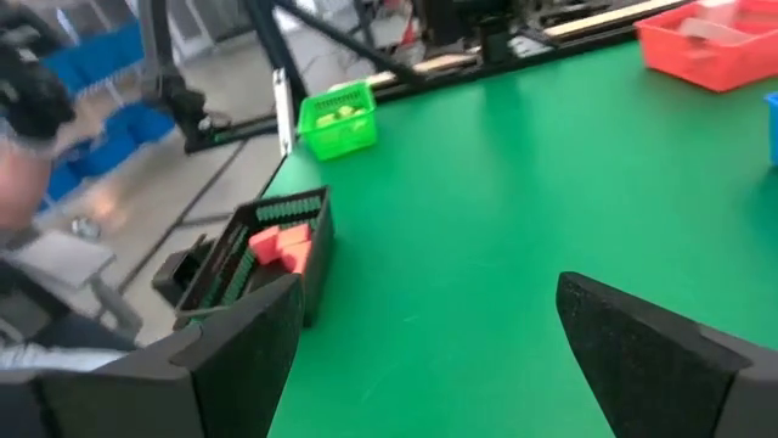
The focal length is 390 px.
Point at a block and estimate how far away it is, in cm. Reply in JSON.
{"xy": [263, 242], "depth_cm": 37.6}
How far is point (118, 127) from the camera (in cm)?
266.8
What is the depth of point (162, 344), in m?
0.065
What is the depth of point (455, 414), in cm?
23.8
